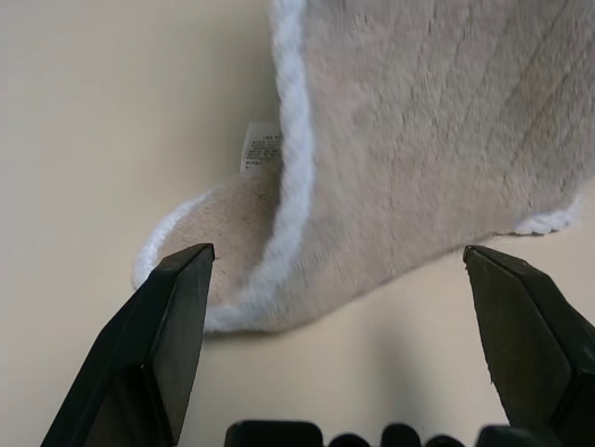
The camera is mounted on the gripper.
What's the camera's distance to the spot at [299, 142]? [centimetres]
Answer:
12.6
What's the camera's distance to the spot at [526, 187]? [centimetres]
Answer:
18.0
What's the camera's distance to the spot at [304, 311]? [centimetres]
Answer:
16.0
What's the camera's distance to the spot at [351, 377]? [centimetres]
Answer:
15.0
